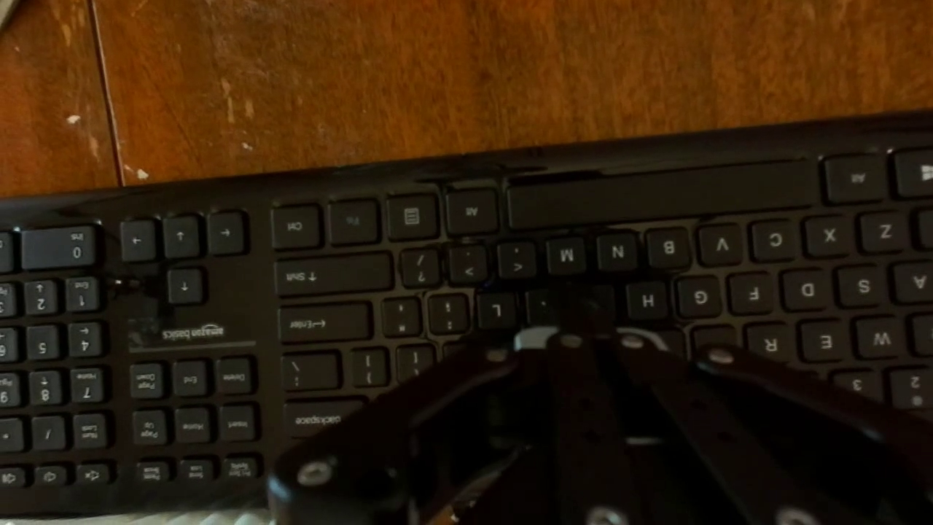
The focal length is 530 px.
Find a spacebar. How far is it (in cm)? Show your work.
Location: (657, 197)
Edge pixels: (509, 207), (810, 182)
Size in the image = √((810 − 509)² + (207 − 182)²) = 302 px
Actual size ≈ 11.0 cm
Distance from the camera = focal length × actual size / size in the image = 530 × 11.0 / 302 = 19.3 cm
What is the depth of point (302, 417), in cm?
21.3
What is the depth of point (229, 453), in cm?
21.9
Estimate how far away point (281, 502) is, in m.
0.08
